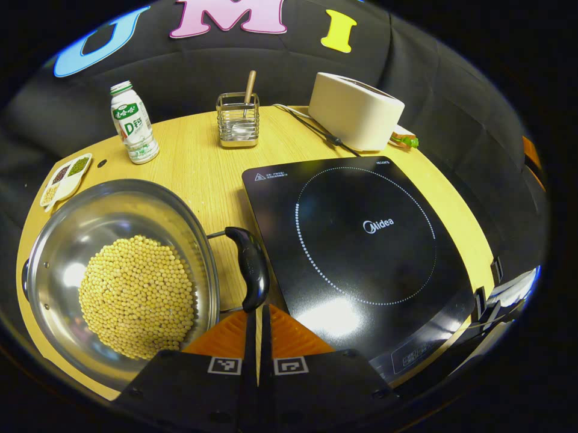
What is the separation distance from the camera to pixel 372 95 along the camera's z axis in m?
0.265

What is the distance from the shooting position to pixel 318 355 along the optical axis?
65mm

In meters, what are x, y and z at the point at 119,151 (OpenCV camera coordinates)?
(-0.402, -0.188, 0.307)

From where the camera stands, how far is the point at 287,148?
1.199 feet

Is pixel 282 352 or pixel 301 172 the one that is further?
pixel 301 172

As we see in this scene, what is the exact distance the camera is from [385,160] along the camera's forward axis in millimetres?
302

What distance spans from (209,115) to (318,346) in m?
0.580

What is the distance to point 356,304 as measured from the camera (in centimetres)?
15.7

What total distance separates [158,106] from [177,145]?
265 millimetres

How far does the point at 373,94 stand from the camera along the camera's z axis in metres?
0.263

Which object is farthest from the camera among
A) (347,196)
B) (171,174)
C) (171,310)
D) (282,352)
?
(171,174)

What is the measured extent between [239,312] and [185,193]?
228mm

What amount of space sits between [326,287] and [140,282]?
0.208 meters

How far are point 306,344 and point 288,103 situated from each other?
0.768 m

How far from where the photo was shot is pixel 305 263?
17.5 centimetres

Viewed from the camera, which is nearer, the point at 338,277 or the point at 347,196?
the point at 338,277

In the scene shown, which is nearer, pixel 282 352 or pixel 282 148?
pixel 282 352

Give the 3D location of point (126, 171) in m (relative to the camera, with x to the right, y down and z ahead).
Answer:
(-0.318, -0.107, 0.274)

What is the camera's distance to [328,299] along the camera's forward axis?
0.157m

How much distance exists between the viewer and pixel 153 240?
0.641 ft

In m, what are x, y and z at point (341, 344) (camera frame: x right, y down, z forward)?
(0.053, 0.128, 0.132)

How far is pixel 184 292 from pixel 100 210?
17.1 centimetres

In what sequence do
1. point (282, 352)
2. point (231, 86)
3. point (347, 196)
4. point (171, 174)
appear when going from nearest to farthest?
point (282, 352) → point (347, 196) → point (171, 174) → point (231, 86)
